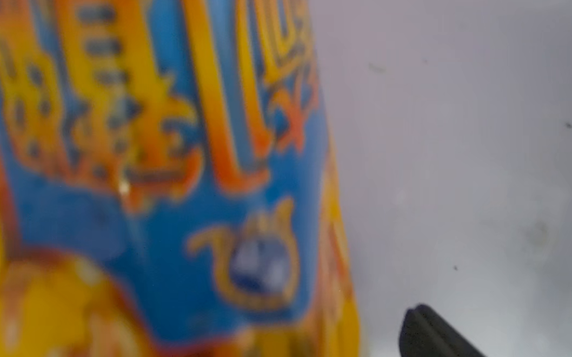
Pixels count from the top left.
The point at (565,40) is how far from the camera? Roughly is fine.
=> 116 millimetres
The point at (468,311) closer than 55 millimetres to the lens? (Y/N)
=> N
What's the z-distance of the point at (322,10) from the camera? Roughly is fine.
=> 95 millimetres
